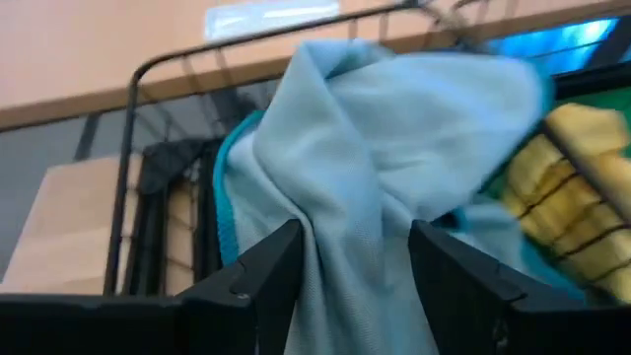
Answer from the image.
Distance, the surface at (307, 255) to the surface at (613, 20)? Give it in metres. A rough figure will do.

0.55 m

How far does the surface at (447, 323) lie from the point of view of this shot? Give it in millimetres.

78 mm

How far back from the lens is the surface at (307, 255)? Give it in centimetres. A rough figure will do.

10 cm

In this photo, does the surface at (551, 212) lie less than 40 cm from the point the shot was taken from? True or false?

True

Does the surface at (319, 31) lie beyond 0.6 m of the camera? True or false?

False

